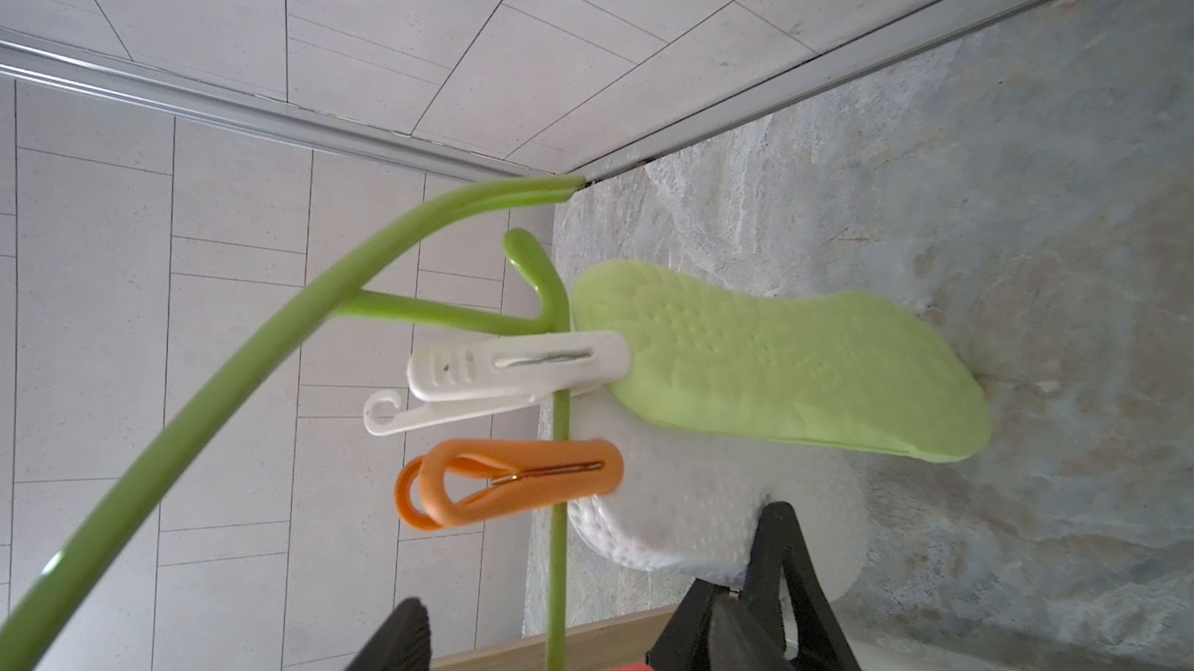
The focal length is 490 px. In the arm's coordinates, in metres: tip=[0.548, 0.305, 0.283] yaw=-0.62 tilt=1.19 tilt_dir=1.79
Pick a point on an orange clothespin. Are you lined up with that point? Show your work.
Orange clothespin: at (575, 466)
Going straight down, the gripper lands at: (1079, 527)
Offset right in the picture ≈ -0.035 m
Offset up in the picture ≈ 0.025 m
Picture right, in the arm's axes = (cos(yaw), sin(yaw)) = (cos(-0.62), sin(-0.62)) = (0.814, -0.581)
Picture up, in the arm's axes = (-sin(yaw), cos(yaw)) = (0.581, 0.814)
Move = offset right * picture right + offset up * picture up = -0.035 * (0.814, -0.581) + 0.025 * (0.581, 0.814) = (-0.014, 0.041) m
Goal = tip + move = (0.548, 0.305) + (-0.014, 0.041) = (0.534, 0.346) m
Distance to move = sqrt((-0.014)^2 + 0.041^2) = 0.043 m
Lined up (within 0.02 m)? 0.043 >= 0.02, so no
